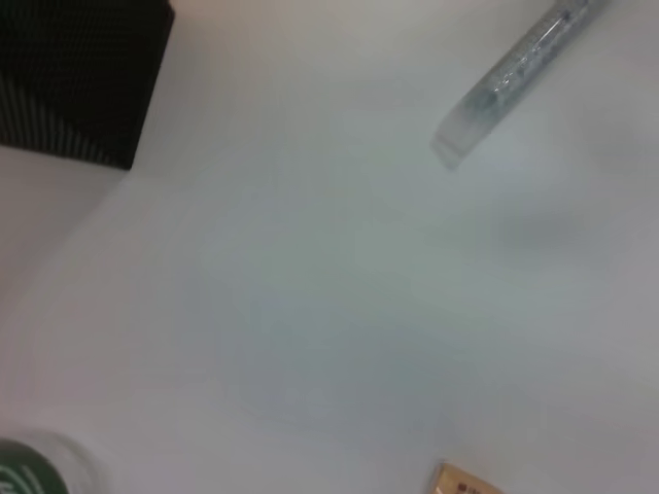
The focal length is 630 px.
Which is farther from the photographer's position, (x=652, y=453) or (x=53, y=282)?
(x=53, y=282)

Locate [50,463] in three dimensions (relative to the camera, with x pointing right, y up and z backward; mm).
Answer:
(-88, -70, -207)

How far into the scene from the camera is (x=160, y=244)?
244mm

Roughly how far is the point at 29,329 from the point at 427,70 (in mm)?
184

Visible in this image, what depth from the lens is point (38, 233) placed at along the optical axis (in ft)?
0.820

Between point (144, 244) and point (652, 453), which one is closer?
point (652, 453)

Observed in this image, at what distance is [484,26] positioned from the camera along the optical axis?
248 mm

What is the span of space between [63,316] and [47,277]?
0.017 metres

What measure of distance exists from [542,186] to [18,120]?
0.185 m

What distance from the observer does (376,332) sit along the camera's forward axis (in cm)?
22.9

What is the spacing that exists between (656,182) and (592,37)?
0.200 feet

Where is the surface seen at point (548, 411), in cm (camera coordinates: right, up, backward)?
(7.8, -5.6, -21.8)

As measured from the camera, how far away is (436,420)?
22.1 centimetres

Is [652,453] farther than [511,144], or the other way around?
[511,144]

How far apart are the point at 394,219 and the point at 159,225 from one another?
0.301ft

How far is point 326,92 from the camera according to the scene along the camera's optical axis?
249 mm

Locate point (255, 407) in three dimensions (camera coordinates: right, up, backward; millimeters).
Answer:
(-24, -57, -229)

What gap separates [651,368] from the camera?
0.218 meters

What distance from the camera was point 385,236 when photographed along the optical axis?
23.6cm

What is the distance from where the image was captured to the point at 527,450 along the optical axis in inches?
8.52

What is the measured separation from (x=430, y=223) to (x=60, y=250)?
0.144 m
